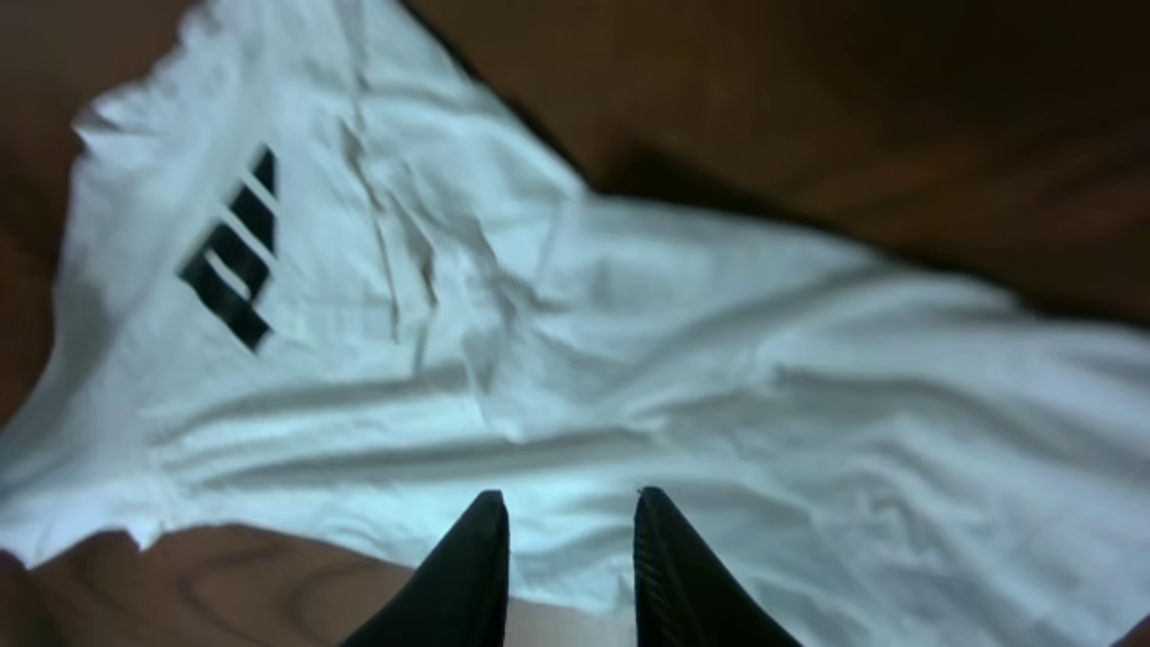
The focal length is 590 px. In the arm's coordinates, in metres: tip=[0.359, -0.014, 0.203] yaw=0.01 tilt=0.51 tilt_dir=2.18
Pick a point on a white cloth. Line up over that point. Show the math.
White cloth: pixel (565, 347)
Spot straight below the gripper: (698, 387)
Offset right in the picture ≈ -0.069 m
Offset up in the picture ≈ 0.019 m
Picture right, in the arm's axes = (cos(yaw), sin(yaw)) = (cos(0.01), sin(0.01)) = (1.000, 0.010)
Picture up, in the arm's axes = (-sin(yaw), cos(yaw)) = (-0.010, 1.000)
Move = offset right · picture right + offset up · picture up = -0.069 · (1.000, 0.010) + 0.019 · (-0.010, 1.000) = (-0.069, 0.018) m
New position = tip + move = (0.359, -0.014) + (-0.069, 0.018) = (0.290, 0.004) m
Distance to move = √((-0.069)² + 0.018²) = 0.071 m
Lined up before the move (within 0.02 m)? 0.071 ≥ 0.02, so no
